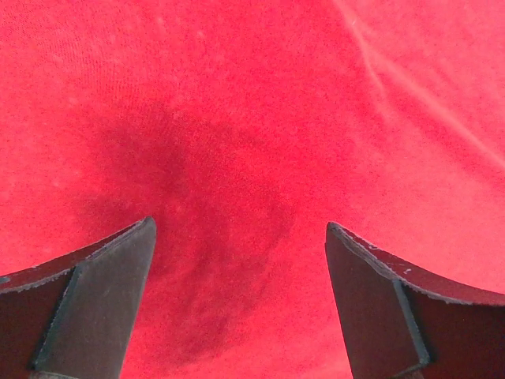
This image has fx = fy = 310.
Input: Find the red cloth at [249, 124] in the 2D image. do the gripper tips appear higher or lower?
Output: Lower
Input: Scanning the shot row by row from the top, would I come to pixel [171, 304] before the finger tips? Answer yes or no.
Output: No
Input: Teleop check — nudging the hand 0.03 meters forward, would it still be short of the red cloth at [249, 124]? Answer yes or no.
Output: Yes
